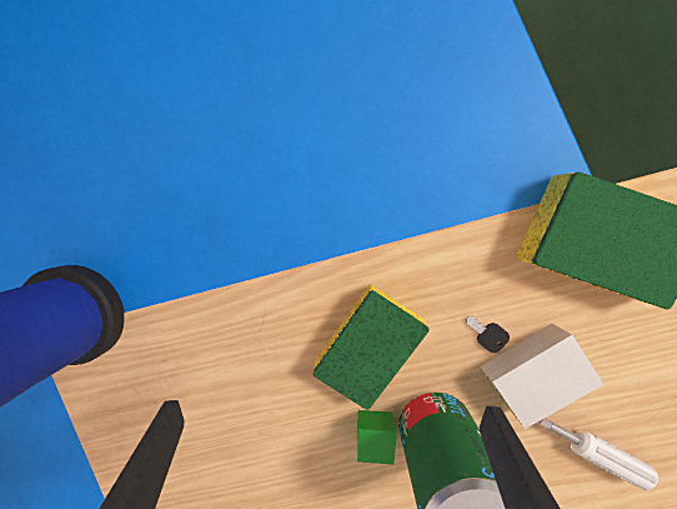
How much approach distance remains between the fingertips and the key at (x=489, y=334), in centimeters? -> Approx. 18.4 cm
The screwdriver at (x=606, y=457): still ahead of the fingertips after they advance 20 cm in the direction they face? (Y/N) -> N
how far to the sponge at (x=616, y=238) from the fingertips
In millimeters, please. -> Approx. 280 mm
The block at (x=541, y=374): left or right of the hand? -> Right
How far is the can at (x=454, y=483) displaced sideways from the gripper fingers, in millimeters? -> 78 mm right
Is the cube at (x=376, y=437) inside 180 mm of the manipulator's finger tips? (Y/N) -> N
